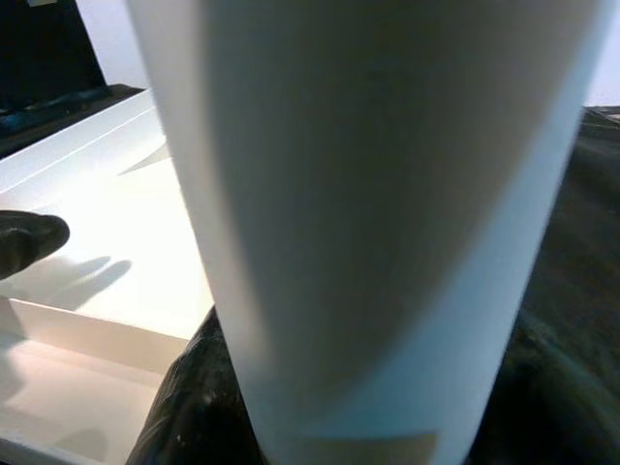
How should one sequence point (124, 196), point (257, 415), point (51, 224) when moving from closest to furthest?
point (257, 415) → point (51, 224) → point (124, 196)

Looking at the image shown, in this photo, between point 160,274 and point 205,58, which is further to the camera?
point 160,274

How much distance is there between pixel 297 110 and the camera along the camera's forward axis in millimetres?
43

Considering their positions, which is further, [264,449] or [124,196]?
[124,196]

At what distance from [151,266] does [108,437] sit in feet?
0.341

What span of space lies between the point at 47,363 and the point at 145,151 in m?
0.228

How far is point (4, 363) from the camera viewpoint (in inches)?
7.55

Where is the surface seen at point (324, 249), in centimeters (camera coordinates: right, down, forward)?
(0.2, 0.3, 5.0)

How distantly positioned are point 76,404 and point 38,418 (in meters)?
0.015

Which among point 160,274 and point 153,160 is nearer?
point 160,274

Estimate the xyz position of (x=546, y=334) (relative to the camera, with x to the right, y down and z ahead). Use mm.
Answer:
(40, 18, 66)

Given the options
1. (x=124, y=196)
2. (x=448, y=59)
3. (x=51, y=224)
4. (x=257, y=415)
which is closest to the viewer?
(x=448, y=59)

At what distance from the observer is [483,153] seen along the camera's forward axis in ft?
0.150

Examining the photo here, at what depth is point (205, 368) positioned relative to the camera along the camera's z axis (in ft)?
0.208

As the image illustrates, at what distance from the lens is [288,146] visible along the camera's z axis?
0.045m

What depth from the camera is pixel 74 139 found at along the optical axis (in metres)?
0.333

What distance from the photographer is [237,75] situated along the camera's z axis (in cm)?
4.3

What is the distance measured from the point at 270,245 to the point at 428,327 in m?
0.025

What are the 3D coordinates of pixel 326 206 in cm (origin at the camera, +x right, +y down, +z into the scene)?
(0.2, -0.2, 4.8)

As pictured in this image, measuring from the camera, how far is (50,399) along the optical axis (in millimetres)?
178

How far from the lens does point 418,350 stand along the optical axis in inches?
2.24

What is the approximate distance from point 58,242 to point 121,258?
0.165 feet
